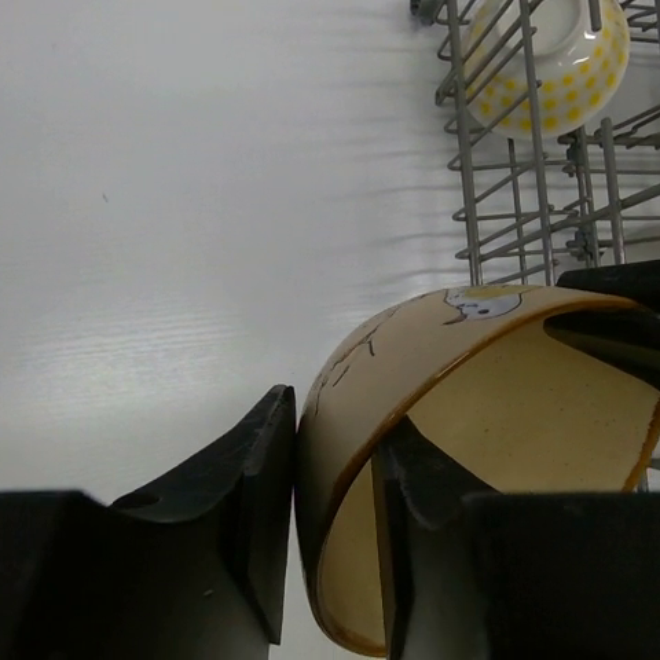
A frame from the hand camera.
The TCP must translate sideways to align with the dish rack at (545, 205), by 4.1 in to the right.
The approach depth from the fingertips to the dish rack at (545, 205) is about 6.0 in.
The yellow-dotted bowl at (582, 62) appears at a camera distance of 13.8 in.
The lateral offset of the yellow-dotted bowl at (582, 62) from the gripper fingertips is 6.1 in to the right.
